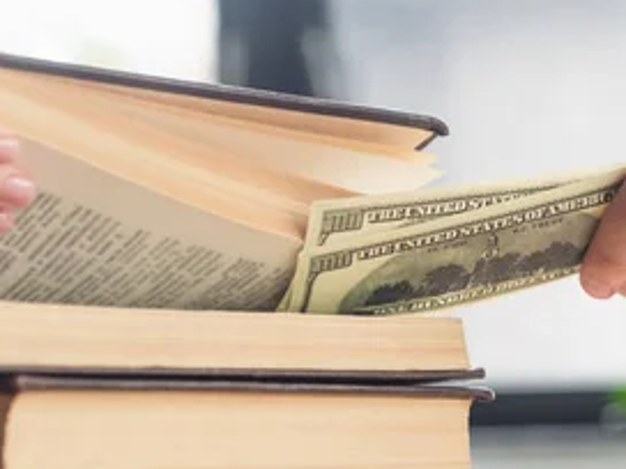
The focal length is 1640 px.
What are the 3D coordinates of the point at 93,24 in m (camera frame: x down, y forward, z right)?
(-0.46, 3.66, -0.48)

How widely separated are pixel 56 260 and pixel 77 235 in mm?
17

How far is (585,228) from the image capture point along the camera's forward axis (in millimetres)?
815

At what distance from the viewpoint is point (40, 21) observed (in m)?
3.68

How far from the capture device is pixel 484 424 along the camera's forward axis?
3511 mm

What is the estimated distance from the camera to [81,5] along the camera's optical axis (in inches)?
144

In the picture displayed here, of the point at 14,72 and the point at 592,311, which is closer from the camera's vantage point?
the point at 14,72

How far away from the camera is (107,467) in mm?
644

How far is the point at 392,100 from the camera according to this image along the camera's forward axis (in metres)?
3.62

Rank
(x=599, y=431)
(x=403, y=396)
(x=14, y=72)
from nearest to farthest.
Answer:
1. (x=14, y=72)
2. (x=403, y=396)
3. (x=599, y=431)

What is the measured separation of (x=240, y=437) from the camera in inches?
27.2

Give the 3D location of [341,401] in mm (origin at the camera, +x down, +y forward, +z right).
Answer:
(74, 724, 13)

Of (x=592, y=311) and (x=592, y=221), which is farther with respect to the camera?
(x=592, y=311)

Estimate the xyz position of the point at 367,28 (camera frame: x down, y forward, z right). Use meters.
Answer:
(-0.46, 3.67, 0.12)

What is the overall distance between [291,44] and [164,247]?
294 cm

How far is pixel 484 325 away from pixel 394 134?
2868mm

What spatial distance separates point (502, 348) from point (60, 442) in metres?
2.99

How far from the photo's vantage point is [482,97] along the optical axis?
3609 millimetres

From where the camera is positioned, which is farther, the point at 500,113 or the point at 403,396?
the point at 500,113

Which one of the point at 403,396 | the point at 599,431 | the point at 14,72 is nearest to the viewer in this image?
the point at 14,72

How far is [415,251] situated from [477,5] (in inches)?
116

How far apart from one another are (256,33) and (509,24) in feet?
1.82

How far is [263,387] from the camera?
27.2 inches
